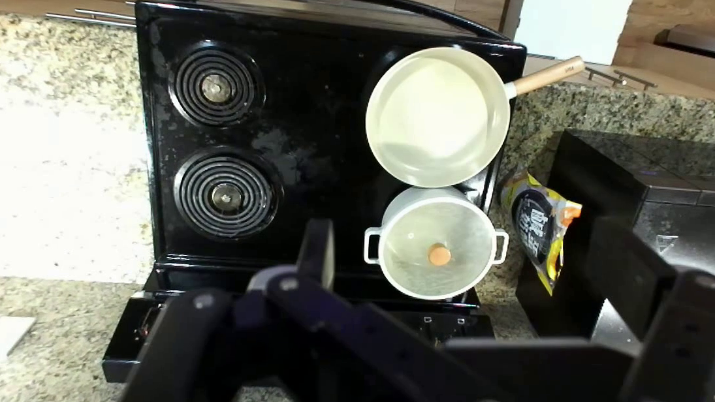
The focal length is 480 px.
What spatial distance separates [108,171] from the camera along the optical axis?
1.10 meters

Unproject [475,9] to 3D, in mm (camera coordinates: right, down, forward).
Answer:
(459, -745, 1830)

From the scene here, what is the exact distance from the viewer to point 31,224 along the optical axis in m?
1.14

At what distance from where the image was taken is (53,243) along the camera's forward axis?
116.6 cm

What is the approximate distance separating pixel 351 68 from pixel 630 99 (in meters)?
0.65

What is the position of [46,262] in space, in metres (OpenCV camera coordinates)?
(-0.749, 0.148, 1.187)

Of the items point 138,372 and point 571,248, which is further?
point 571,248

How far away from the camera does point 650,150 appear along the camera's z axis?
98.1 cm

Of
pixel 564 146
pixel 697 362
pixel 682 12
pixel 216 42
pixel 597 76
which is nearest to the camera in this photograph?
pixel 697 362

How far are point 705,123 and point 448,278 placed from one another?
722 millimetres

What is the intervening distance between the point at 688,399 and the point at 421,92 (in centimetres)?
93.5

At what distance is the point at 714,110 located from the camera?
1089 mm

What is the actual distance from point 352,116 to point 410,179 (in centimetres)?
17.9

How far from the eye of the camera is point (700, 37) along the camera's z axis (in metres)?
1.52

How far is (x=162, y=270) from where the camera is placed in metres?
1.11

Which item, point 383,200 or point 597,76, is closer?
point 383,200

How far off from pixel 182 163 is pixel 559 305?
2.849ft

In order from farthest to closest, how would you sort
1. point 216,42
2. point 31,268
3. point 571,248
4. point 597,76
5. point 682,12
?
point 682,12
point 597,76
point 31,268
point 571,248
point 216,42

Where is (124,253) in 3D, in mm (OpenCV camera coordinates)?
(-563, 127, 1183)

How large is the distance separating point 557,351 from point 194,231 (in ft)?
3.57

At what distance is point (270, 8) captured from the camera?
950 millimetres

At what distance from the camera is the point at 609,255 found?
0.477ft

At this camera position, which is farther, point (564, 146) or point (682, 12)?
point (682, 12)
